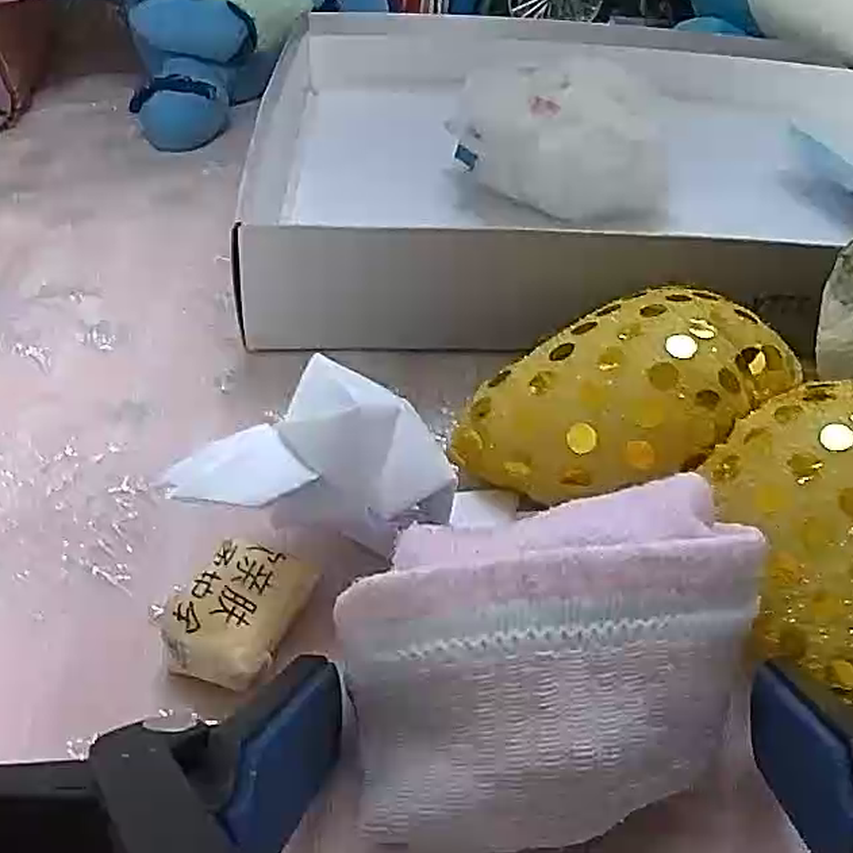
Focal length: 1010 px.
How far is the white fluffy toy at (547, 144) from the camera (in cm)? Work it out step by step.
Physical span ≈ 6.4 cm
Opposite edges: (465, 150), (661, 136)
Span in the image = √((661 − 465)² + (150 − 136)²) = 196 px
Distance = focal length × physical span ÷ span in the image = 1010 × 6.4 ÷ 196 = 33.0 cm
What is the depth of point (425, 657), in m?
0.13
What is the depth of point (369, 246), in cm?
23.2
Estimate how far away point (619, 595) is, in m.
0.13
